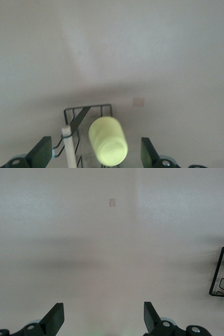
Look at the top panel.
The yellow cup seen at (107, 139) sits 27 cm from the camera.
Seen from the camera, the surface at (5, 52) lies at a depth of 41 cm.
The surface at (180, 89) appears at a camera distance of 40 cm.
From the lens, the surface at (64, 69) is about 41 cm away.
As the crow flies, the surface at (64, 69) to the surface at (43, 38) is 10 cm.
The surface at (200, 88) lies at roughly 39 cm from the camera.
